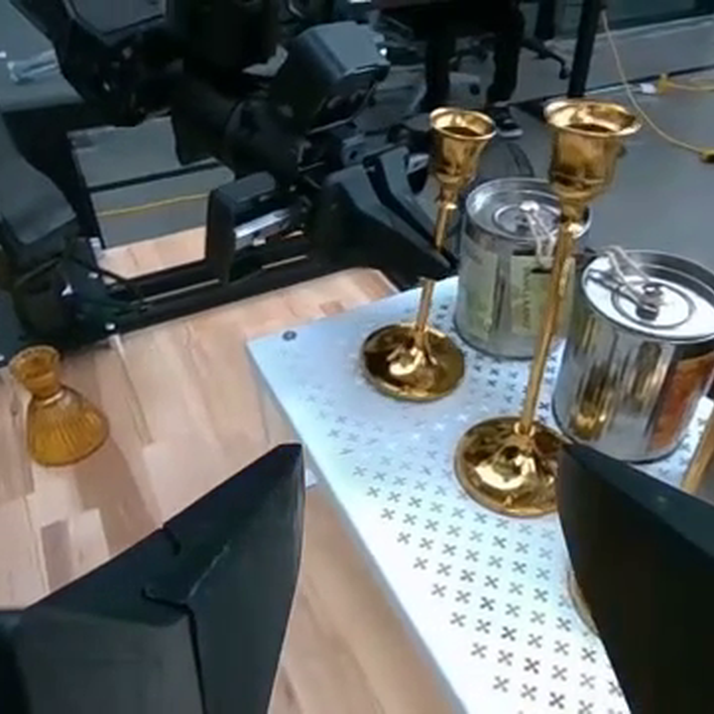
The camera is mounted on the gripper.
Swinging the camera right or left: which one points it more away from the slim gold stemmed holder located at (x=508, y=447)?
left
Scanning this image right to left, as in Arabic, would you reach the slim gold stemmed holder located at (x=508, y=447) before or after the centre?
before
